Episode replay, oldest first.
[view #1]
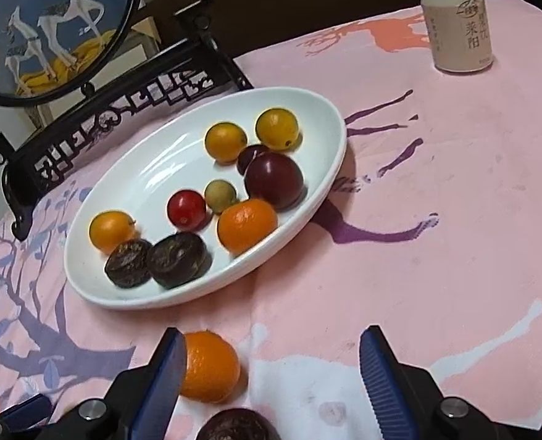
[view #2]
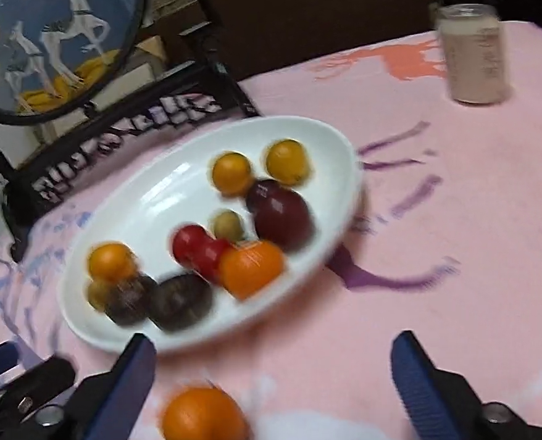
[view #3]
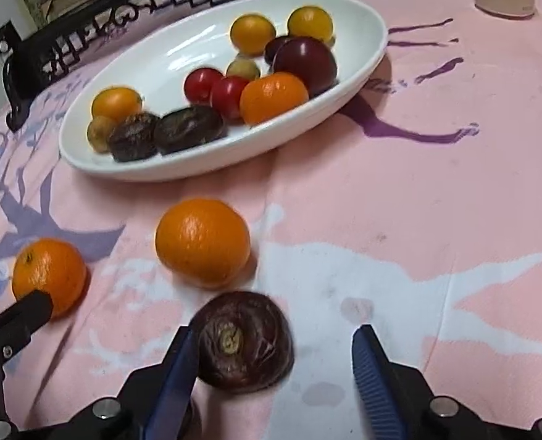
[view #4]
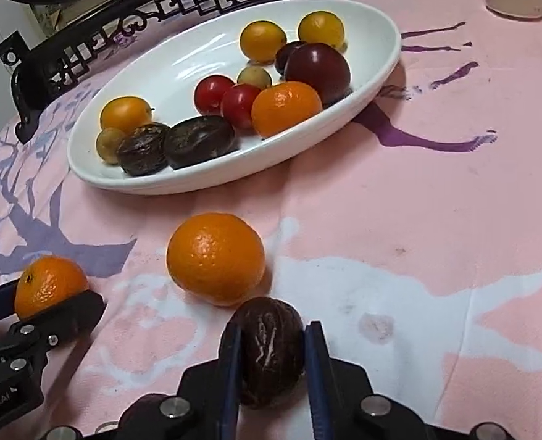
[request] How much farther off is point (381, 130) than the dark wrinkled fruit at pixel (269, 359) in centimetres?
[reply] Around 9.6 cm
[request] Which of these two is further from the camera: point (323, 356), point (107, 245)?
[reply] Point (107, 245)
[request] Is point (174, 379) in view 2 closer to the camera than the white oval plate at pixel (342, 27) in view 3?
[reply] Yes
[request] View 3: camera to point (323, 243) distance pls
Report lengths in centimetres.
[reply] Around 17.0 cm
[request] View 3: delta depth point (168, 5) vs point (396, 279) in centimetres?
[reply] Around 28.4 cm
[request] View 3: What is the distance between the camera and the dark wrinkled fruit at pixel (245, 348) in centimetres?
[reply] Around 12.8 cm
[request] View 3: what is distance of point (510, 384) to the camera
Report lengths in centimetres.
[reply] Around 10.6 cm
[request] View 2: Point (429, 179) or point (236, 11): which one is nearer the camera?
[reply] Point (429, 179)
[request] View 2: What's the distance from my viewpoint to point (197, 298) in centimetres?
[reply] Around 22.2 cm
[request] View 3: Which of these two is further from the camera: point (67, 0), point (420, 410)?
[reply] Point (67, 0)
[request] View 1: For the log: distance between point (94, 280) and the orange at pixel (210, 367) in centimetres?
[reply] Around 15.5 cm
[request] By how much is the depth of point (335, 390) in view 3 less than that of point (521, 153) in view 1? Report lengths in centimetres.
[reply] 9.6 cm
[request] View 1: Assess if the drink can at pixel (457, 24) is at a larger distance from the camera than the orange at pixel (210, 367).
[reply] Yes
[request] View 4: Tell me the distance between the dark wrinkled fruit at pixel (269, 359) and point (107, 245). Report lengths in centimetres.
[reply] Around 14.6 cm
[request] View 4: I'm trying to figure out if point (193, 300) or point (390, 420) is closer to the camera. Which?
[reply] Point (390, 420)
